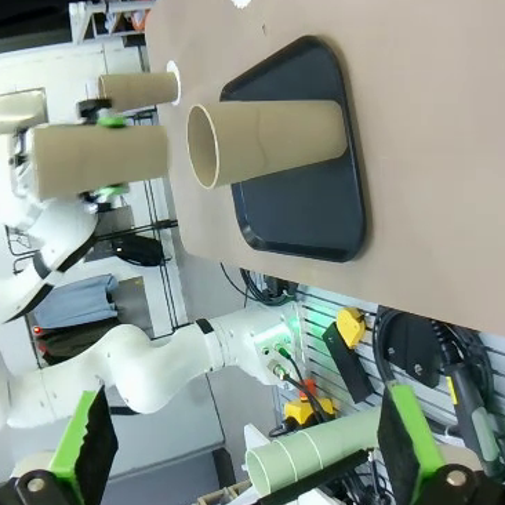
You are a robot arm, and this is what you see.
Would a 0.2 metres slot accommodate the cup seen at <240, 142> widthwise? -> yes
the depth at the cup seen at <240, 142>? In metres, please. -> 0.458 metres
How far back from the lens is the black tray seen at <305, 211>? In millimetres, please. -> 645 millimetres
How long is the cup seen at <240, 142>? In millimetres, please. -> 168 millimetres
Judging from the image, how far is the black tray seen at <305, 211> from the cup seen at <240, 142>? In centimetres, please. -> 21.1 centimetres
